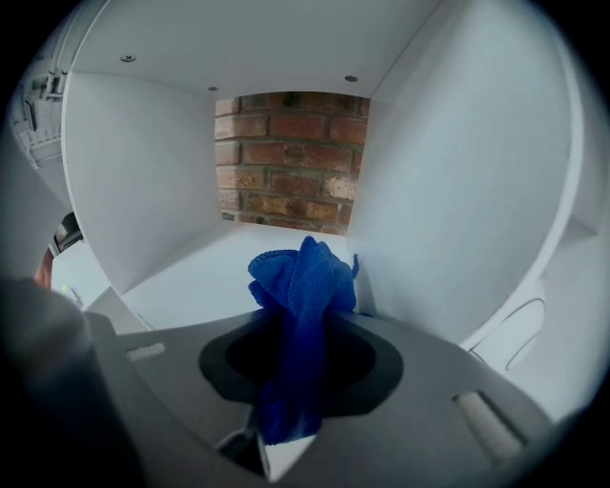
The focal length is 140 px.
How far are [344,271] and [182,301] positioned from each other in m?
0.16

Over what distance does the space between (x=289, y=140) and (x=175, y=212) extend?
25.0cm

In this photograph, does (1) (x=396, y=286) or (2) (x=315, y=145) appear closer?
(1) (x=396, y=286)

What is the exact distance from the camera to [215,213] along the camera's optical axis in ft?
0.85

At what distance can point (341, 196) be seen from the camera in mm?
309

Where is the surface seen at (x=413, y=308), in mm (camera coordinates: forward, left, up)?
(60, -56, -35)

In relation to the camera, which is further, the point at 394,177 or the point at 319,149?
the point at 319,149

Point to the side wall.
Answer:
(457,191)

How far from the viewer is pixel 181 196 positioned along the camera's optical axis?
0.17 m

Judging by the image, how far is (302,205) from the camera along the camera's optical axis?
33.2 cm

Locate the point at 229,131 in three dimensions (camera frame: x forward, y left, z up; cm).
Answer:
(26.4, 17.6, 25.8)

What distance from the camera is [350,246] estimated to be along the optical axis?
0.22m

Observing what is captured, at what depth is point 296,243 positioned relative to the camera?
229 millimetres

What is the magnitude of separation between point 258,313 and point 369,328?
66mm

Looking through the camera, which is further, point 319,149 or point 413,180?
point 319,149

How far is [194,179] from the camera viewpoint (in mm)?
190

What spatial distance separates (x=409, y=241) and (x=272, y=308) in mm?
99

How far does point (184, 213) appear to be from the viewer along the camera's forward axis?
0.602 ft
